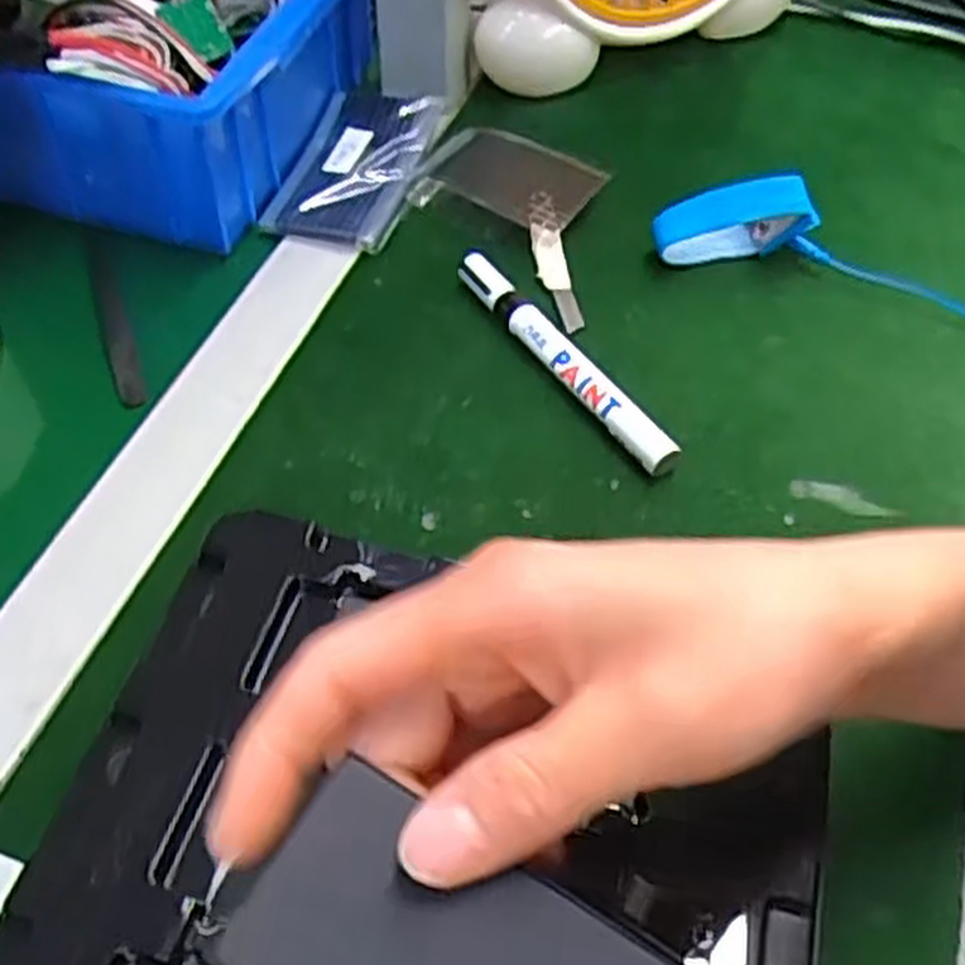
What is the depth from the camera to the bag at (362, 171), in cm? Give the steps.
Edges: (260, 228), (442, 102)
Real size across the view ≈ 11.3 cm
Apparent size = √((442 - 260)² + (228 - 102)²) = 221 px
Focal length ≈ 1010 px
Distance = focal length · real size / apparent size = 1010 · 11.3 / 221 = 51.6 cm
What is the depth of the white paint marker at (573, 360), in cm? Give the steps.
Edges: (461, 259), (671, 467)
Real size across the view ≈ 12.8 cm
Apparent size = √((671 - 461)² + (467 - 259)²) = 296 px
Distance = focal length · real size / apparent size = 1010 · 12.8 / 296 = 43.7 cm
